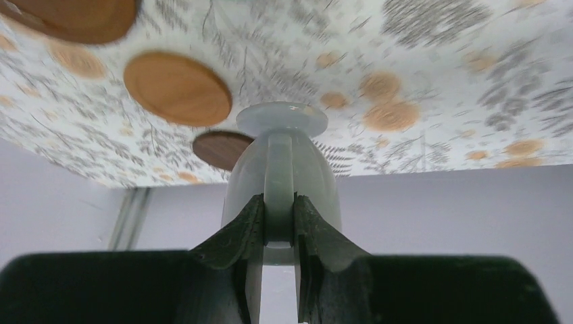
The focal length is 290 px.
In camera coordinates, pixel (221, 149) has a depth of 33.0 cm.
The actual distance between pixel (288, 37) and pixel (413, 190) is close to 28.0 cm.
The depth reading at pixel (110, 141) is 35.2 cm.
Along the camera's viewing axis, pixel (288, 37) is 19.3 cm out.
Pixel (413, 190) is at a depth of 38.5 cm.
